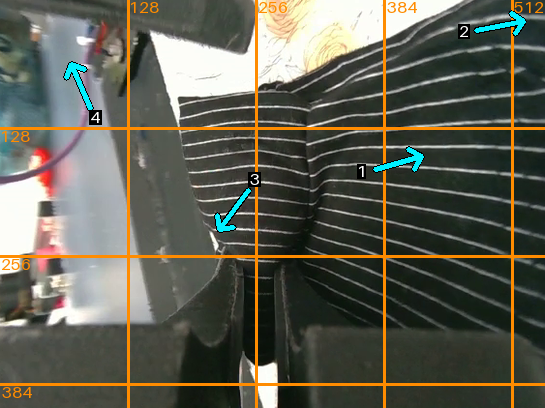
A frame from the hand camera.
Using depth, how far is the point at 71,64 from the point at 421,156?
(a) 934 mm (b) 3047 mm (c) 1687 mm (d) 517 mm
(d) 517 mm

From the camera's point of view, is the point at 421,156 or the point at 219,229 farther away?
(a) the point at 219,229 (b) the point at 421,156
(a) the point at 219,229

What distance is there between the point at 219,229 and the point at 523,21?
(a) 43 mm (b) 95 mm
(b) 95 mm

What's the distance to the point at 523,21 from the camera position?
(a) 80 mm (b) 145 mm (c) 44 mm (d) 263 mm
(a) 80 mm

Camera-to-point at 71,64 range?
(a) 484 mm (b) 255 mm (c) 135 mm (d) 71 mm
(a) 484 mm

